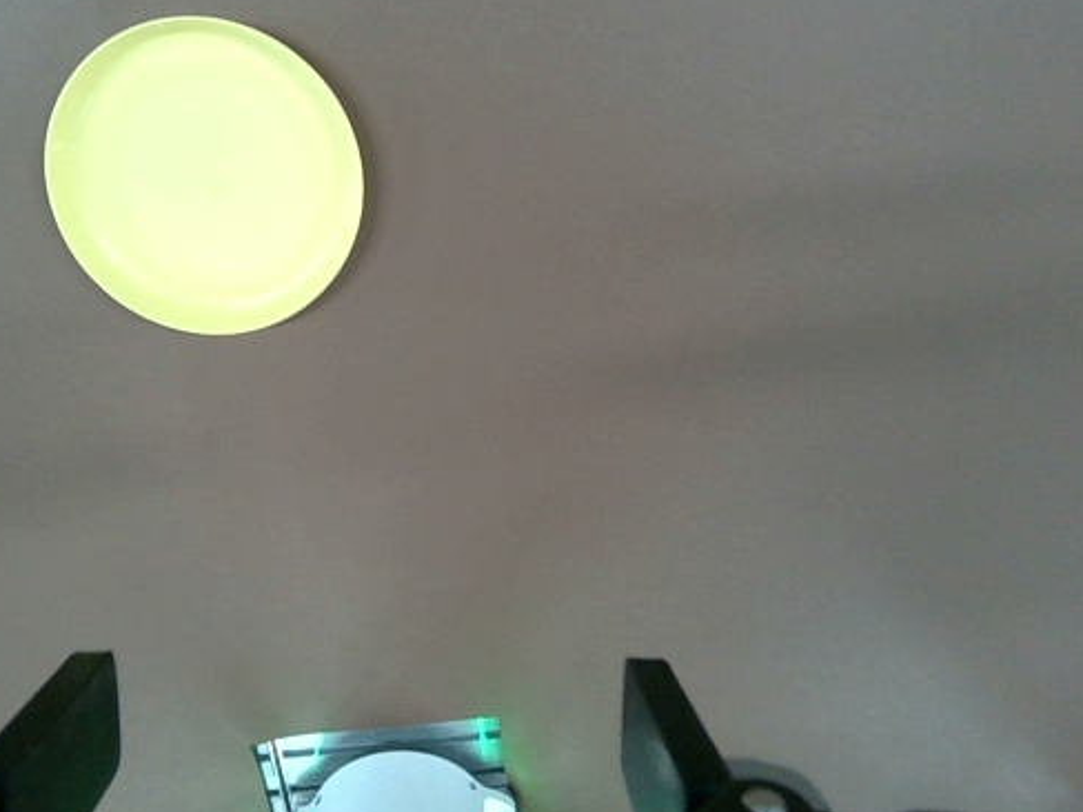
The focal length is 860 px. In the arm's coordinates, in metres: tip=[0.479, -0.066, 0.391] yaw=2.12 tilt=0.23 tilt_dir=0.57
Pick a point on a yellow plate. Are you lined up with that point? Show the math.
Yellow plate: at (200, 147)
Where the gripper would land: (407, 247)
Gap right in the picture ~ -0.120 m
Gap up in the picture ~ 0.063 m
Picture right, in the arm's axes = (cos(yaw), sin(yaw)) = (cos(2.12), sin(2.12)) = (-0.522, 0.853)
Picture up, in the arm's axes = (-sin(yaw), cos(yaw)) = (-0.853, -0.522)
Move = gap right * picture right + gap up * picture up = -0.120 * (-0.522, 0.853) + 0.063 * (-0.853, -0.522) = (0.009, -0.135) m
New position = tip + move = (0.479, -0.066) + (0.009, -0.135) = (0.488, -0.201) m
Distance to move = sqrt(0.009**2 + (-0.135)**2) = 0.135 m
Lined up (within 0.02 m)? 0.135 >= 0.02, so no
